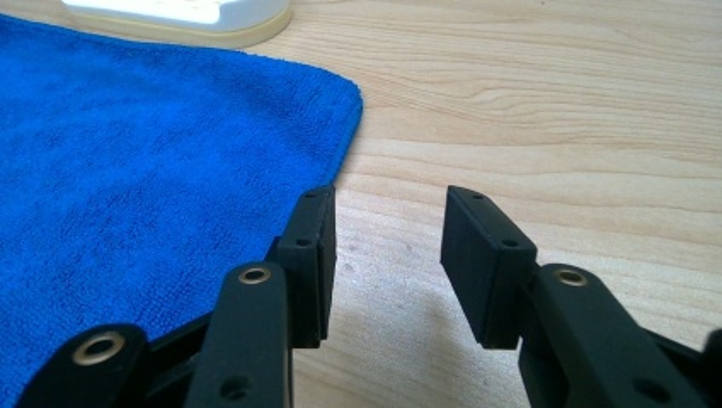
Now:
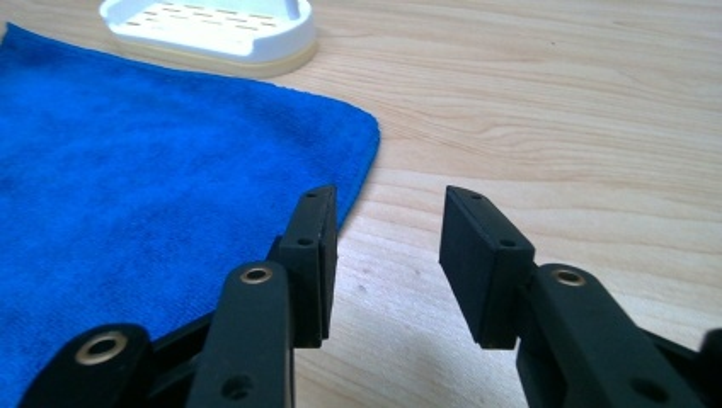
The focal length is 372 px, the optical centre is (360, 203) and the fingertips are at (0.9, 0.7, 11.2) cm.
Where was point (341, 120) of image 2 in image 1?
[320, 87]
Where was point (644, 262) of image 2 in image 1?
[652, 225]
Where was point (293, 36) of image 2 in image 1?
[263, 1]
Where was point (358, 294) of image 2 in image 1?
[344, 274]
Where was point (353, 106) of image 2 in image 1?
[332, 73]
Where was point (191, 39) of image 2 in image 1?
[152, 8]
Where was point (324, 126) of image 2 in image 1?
[301, 94]
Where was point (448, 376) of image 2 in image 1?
[447, 358]
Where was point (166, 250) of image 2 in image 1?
[128, 236]
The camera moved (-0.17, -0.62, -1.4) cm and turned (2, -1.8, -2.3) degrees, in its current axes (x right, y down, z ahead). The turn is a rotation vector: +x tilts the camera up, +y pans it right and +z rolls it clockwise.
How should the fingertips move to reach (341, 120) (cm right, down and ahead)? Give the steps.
Same point in image 1: (320, 87)
Lens distortion: small
Corrected for the turn = (320, 87) rotated by (-2, 1.8, 2.3) degrees = (336, 100)
Shift in y = 100 - 120 = -20 px
Pixels from centre = 100 - 203 = -103 px
Depth = (focal length * move down - pixels from centre * move ahead) / shift = (372 * (-0.62) - (-103) * (-1.4)) / (-20) = (-230.64 - 144.2) / (-20) = -374.84 / (-20) = 18.7 cm
Right of the camera = (x - centre x) * depth / focal length = (341 - 360) * 18.7 / 372 = -1.0 cm
Down from the camera = (y - centre y) * depth / focal length = (120 - 203) * 18.7 / 372 = -4.2 cm
Offset = (right, down, depth) - fingertips = (-1.0, -4.2, 18.7) - (0.9, 0.7, 11.2) = (-1.9, -4.9, 7.5) cm
If I closed now, would that point be between the fingertips? no
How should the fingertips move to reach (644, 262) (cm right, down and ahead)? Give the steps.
Same point in image 1: (652, 225)
Lens distortion: small
Corrected for the turn = (652, 225) rotated by (-2, 1.8, 2.3) degrees = (671, 251)
Shift in x = 671 - 644 = 27 px
Pixels from centre = 671 - 360 = 311 px
Depth = (focal length * move right - pixels from centre * move ahead) / shift = (372 * (-0.17) - 311 * (-1.4)) / 27 = (-63.24 - (-435.4)) / 27 = 372.16 / 27 = 13.8 cm
Right of the camera ≈ 10.7 cm
Down from the camera ≈ 2.2 cm
Offset = (right, down, depth) - fingertips = (10.7, 2.2, 13.8) - (0.9, 0.7, 11.2) = (9.8, 1.5, 2.6) cm
If I closed now, would that point be between the fingertips? no
